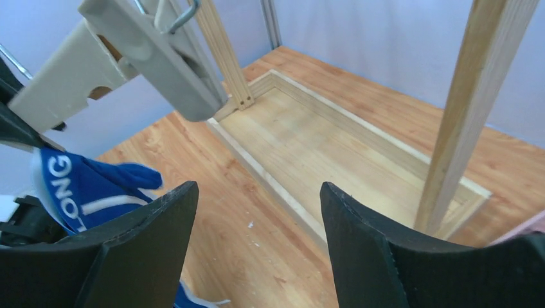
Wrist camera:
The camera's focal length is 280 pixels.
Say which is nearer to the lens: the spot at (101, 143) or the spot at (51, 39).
spot at (51, 39)
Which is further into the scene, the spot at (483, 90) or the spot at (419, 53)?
spot at (419, 53)
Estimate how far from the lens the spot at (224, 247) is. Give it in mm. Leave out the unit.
494
